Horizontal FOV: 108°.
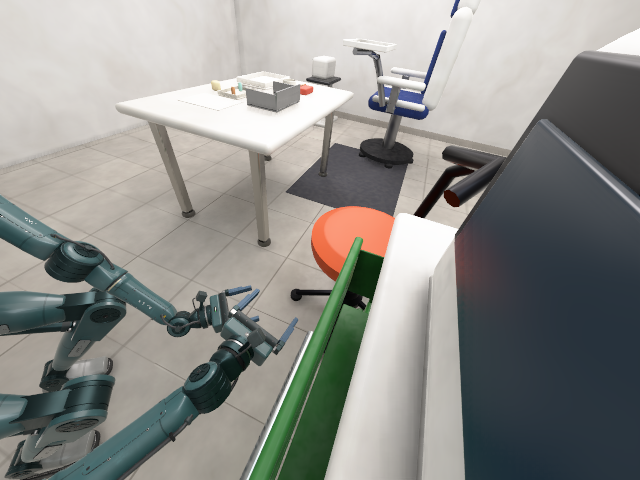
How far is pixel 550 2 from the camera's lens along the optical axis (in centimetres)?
237.8

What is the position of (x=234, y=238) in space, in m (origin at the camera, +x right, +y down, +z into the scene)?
(-0.587, -0.010, 1.603)

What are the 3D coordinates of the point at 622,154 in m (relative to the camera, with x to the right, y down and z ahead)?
(0.139, -0.039, 0.107)

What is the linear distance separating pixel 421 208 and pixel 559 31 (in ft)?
10.826

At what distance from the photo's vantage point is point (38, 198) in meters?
1.694

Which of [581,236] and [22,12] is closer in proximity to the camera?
[581,236]

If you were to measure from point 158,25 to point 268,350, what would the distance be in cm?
377.3

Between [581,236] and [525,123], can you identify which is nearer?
[581,236]

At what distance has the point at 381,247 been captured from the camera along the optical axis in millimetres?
912

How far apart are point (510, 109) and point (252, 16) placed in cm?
380.0

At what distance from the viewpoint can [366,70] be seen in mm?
3300

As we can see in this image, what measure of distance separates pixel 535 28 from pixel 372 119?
1.921 meters

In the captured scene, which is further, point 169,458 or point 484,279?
point 169,458

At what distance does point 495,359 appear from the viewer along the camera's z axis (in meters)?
0.135

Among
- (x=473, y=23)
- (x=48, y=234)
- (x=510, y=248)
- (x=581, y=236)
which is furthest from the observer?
(x=473, y=23)

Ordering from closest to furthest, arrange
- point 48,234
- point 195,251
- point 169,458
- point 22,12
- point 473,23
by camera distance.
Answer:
point 48,234 < point 169,458 < point 195,251 < point 22,12 < point 473,23

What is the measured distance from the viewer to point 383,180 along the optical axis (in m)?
2.408

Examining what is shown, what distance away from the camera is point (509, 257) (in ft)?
0.510

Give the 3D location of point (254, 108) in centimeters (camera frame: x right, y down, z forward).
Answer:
(-37.4, -75.0, 133.2)

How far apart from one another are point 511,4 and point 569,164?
152.99 inches

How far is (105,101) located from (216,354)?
10.613ft

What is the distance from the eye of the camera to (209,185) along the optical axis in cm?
203.4

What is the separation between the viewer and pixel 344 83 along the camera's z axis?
350.0 cm
